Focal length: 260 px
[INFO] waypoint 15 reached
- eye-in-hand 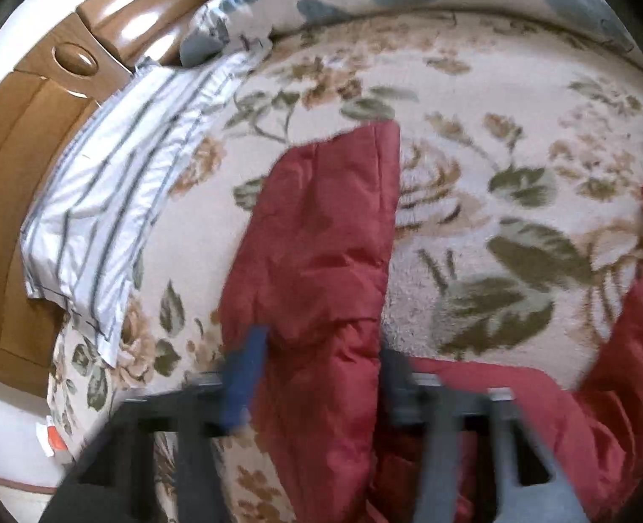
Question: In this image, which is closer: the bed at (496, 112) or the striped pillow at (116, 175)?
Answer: the bed

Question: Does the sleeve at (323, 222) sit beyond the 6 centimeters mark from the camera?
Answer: yes

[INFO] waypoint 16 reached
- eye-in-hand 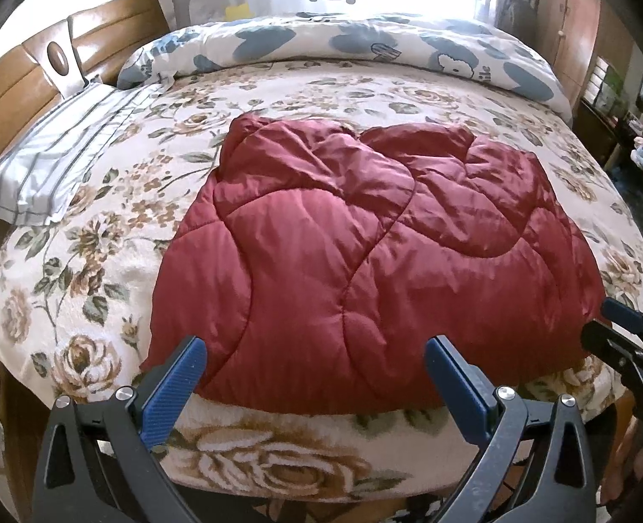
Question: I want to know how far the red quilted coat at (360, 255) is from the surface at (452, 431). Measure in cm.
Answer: approx. 18.7 centimeters

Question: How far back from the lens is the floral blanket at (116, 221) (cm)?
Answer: approx. 33.6 centimeters

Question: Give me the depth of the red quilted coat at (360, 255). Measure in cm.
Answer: approx. 18.0 centimeters

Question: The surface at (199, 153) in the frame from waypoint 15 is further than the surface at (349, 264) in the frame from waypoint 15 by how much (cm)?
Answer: approx. 23.5 centimeters

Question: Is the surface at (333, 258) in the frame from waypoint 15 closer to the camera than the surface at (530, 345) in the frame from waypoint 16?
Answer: yes

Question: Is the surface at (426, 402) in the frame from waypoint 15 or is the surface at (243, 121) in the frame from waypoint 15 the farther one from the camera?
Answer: the surface at (243, 121) in the frame from waypoint 15

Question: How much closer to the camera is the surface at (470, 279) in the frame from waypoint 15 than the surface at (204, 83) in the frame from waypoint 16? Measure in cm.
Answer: 49.9 centimeters

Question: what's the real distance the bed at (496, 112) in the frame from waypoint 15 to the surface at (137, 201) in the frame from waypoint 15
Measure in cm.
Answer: approx. 48.8 centimeters

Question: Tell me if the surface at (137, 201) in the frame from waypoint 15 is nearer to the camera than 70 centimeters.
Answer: yes

